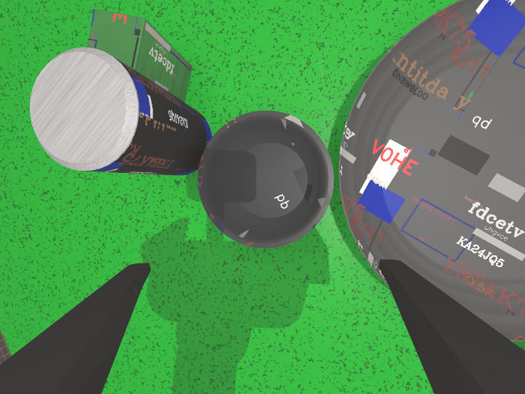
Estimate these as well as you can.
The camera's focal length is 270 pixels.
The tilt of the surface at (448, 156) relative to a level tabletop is 0 degrees.
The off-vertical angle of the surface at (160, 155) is 0 degrees.
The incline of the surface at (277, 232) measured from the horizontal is 65 degrees.
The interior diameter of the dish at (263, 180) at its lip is 10.0cm.
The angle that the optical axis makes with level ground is 80 degrees.
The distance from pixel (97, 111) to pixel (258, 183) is 14.0cm.
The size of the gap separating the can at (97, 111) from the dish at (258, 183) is 0.8cm.
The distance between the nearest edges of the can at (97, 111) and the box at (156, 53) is 0.4cm.
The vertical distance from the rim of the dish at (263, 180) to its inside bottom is 3.7cm.
